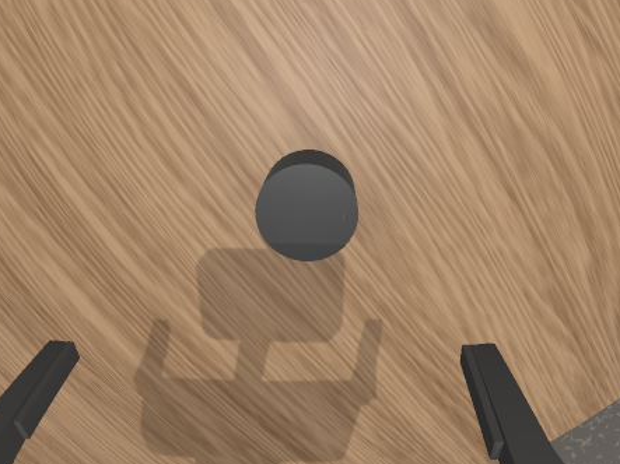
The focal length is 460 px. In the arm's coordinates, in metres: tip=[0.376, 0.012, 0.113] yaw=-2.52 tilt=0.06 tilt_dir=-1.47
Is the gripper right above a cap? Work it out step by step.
Cap: at (307, 206)
Where the gripper would land: (283, 226)
Error right in the picture ~ 0.011 m
Error up in the picture ~ 0.008 m
Picture right, in the arm's axes = (cos(yaw), sin(yaw)) = (cos(-2.52), sin(-2.52)) = (-0.813, -0.582)
Picture up, in the arm's axes = (-sin(yaw), cos(yaw)) = (0.582, -0.813)
Move = error right * picture right + error up * picture up = 0.011 * (-0.813, -0.582) + 0.008 * (0.582, -0.813) = (-0.004, -0.013) m
Goal = tip + move = (0.376, 0.012) + (-0.004, -0.013) = (0.372, -0.001) m
Length of the move = sqrt((-0.004)**2 + (-0.013)**2) = 0.014 m
Lined up (within 0.02 m)? 0.014 < 0.02, so yes
